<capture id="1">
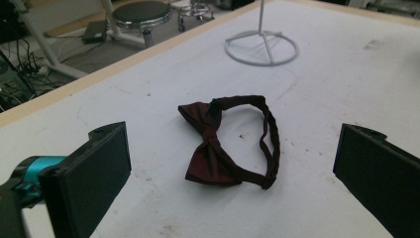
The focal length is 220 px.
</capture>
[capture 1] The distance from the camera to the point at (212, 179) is 199 millimetres.
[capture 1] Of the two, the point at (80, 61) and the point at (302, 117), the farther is the point at (80, 61).
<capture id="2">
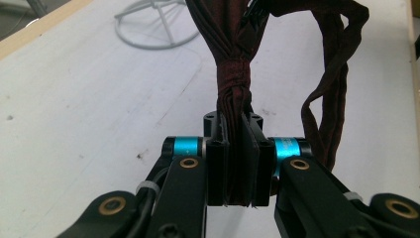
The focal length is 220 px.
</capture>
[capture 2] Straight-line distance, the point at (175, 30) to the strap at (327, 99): 284 millimetres.
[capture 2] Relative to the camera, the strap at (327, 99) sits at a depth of 105 millimetres.
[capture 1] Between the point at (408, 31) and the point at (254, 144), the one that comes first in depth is the point at (254, 144).
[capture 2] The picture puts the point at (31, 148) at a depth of 217 millimetres.
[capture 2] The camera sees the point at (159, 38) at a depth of 321 millimetres.
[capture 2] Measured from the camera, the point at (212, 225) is 183 millimetres away.
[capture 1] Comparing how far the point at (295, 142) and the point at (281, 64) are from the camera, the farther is the point at (281, 64).
